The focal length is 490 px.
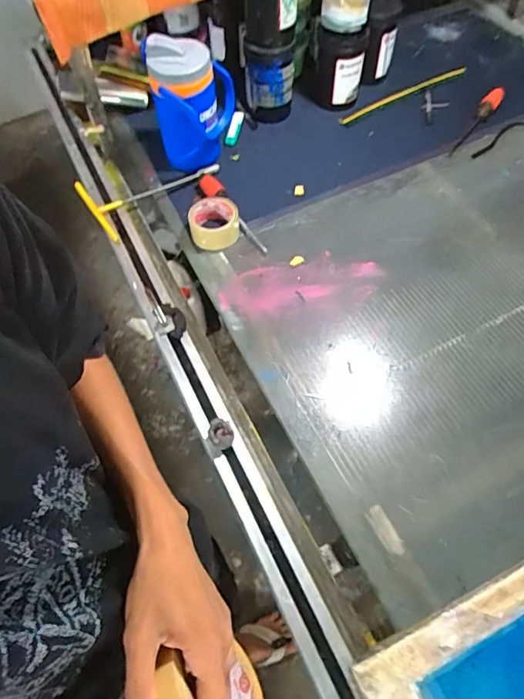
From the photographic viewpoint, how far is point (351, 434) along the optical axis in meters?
0.731

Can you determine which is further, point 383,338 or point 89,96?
point 89,96

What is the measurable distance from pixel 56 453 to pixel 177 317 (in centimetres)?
48.9

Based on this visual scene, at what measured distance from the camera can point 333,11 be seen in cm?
94.0

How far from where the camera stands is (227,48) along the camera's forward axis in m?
1.119

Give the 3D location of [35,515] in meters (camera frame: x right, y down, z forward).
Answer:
(-0.142, 0.104, 0.305)

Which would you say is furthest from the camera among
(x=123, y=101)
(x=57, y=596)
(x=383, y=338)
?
(x=123, y=101)

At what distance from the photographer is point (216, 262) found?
91.0 centimetres

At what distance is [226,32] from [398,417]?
93.6 cm

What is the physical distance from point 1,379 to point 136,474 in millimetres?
175

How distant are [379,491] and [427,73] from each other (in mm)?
1061

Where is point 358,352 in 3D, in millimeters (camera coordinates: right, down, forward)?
(161, 6, 809)

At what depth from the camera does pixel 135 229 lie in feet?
3.154

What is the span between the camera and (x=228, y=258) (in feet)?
2.981

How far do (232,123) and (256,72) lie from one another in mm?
114

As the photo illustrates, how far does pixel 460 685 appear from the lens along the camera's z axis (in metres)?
0.501

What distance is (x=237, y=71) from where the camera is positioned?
1.127 meters

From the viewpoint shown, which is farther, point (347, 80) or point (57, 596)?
point (347, 80)

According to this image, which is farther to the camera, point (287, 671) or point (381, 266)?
point (287, 671)

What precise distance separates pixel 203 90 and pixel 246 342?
488 mm

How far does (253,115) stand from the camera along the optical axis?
44.16 inches

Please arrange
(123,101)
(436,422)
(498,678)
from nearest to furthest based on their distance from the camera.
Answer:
(498,678)
(436,422)
(123,101)

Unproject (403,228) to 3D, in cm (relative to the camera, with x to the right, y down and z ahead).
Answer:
(27.2, -23.2, 93.4)
